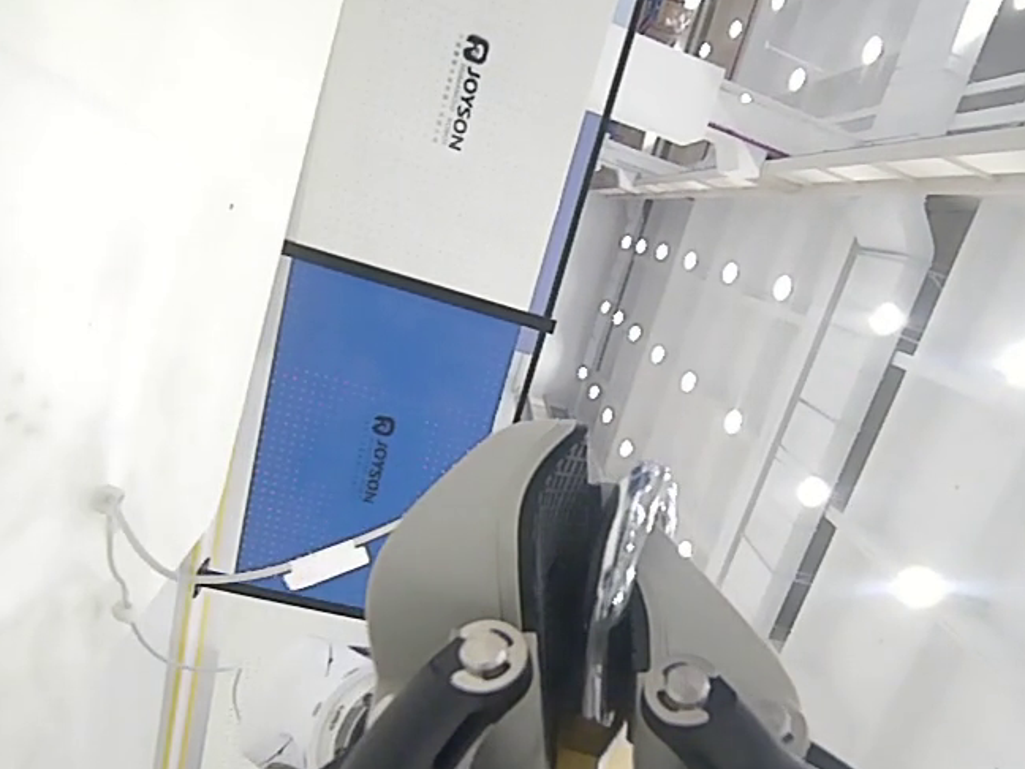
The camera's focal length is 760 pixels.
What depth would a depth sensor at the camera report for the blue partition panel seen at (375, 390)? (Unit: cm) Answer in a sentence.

The range from the camera to the blue partition panel seen at (375, 390) is 299.4 cm.

